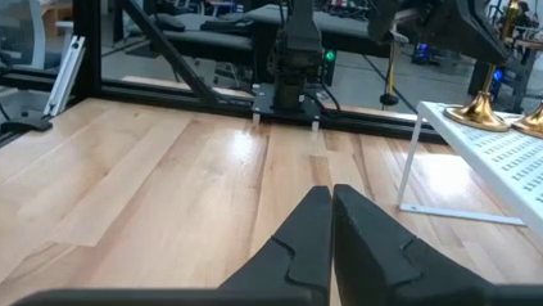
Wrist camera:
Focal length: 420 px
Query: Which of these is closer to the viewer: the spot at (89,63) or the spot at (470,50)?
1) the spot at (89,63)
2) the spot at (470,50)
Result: 2
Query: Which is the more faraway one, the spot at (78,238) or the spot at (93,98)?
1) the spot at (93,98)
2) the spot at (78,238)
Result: 1
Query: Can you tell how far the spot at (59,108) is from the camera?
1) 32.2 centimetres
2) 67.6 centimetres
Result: 2
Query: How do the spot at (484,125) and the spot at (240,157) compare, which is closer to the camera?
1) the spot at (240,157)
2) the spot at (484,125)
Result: 2
